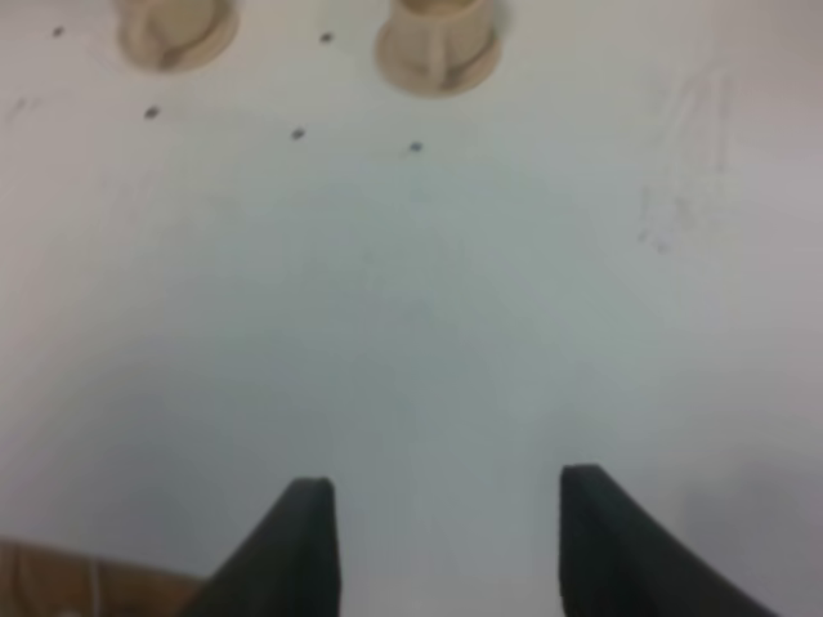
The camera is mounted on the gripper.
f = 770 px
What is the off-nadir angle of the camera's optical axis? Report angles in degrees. 30 deg
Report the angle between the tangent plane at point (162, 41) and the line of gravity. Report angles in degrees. 6 deg
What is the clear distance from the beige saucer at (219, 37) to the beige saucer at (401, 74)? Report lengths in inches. 3.5 inches
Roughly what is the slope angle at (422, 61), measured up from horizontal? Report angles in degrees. 87 deg
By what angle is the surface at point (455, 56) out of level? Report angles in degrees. 86 deg
